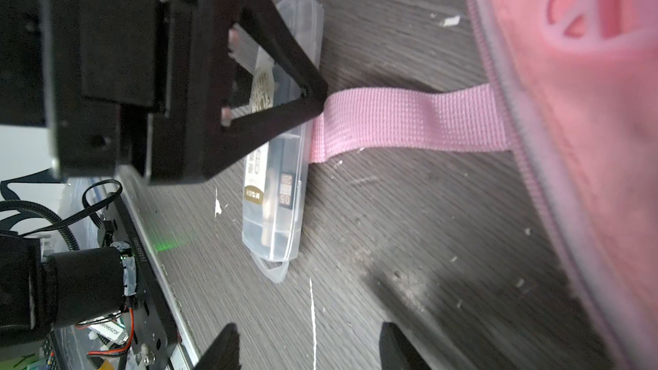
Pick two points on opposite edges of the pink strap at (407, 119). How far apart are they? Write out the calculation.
Real size ≈ 2.2 cm
Edge pixels: (405, 90), (409, 147)
Size in pixels = √((409 - 405)² + (147 - 90)²) = 57 px
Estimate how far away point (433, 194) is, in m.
0.110
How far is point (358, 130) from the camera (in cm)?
12.3
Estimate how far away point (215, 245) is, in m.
0.204
